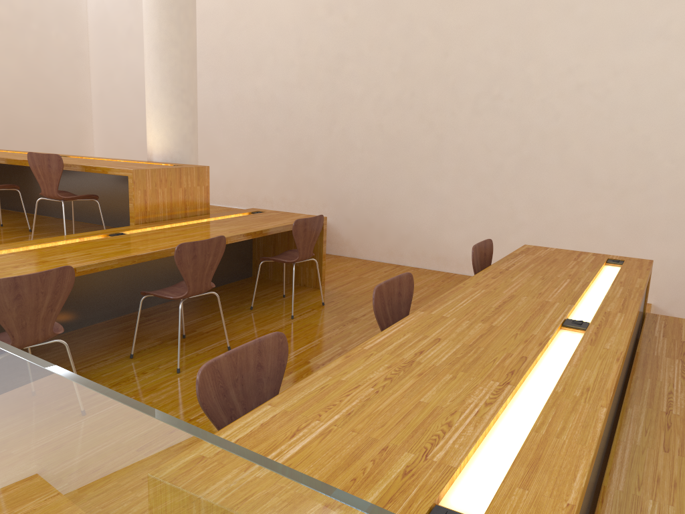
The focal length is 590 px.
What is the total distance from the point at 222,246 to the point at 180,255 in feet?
1.06

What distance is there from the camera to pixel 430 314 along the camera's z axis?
2312 millimetres

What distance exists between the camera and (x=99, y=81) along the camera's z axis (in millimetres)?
7699

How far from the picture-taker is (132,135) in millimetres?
7550

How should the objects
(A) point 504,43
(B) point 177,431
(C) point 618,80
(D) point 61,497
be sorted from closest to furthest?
1. (B) point 177,431
2. (D) point 61,497
3. (C) point 618,80
4. (A) point 504,43

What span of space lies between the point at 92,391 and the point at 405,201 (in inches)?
191

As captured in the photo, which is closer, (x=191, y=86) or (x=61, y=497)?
(x=61, y=497)

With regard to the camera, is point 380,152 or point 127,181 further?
point 380,152

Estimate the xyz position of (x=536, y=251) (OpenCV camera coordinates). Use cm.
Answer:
(121, -4, 369)

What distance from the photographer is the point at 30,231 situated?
4951 millimetres

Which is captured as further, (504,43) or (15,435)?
(504,43)

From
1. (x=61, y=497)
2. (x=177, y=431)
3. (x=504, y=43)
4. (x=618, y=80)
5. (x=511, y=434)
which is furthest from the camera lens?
(x=504, y=43)

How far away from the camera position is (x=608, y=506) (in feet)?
5.42

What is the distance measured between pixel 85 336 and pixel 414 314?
2314 mm

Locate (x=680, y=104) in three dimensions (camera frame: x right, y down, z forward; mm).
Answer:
(2594, -1168, 4551)

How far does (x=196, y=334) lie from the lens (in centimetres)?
374

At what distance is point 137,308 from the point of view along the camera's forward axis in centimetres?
417

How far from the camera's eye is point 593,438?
1.40 meters

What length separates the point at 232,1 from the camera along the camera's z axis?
6459 mm

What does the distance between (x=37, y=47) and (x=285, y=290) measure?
4.78 meters

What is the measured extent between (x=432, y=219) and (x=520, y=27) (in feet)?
6.04

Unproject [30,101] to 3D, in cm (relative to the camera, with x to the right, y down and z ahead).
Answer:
(-374, -186, 711)

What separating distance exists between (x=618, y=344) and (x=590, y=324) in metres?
0.22
